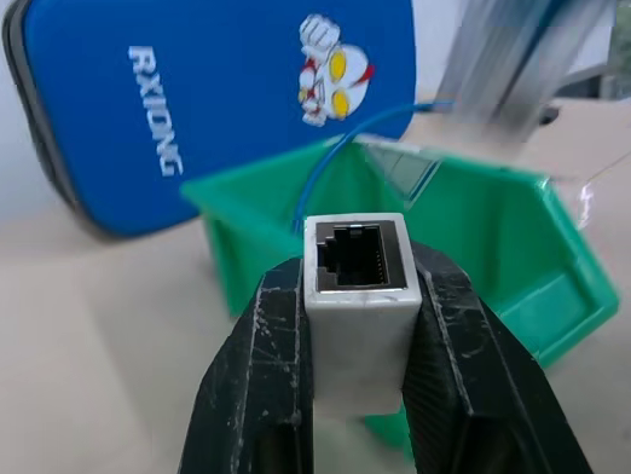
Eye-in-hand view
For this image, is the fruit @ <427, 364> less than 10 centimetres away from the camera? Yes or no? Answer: I can't tell, because I don't see any fruit.
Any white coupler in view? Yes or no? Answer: yes
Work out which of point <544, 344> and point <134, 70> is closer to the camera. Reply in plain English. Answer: Point <544, 344> sits closer.
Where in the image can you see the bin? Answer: <501, 252>
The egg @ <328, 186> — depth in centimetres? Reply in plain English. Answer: I can't answer that: there isn't an egg in the photo.
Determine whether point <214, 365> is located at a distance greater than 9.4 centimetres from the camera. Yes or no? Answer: no
